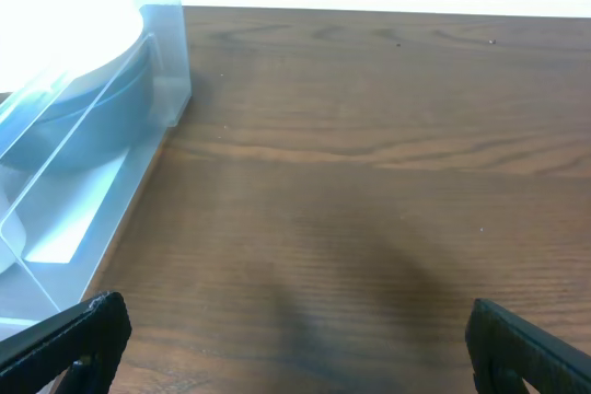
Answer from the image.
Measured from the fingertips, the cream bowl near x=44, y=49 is 376 mm away.
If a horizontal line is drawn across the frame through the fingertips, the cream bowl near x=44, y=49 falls above it.
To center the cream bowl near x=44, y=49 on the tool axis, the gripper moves 237 mm to the left and 59 mm up.
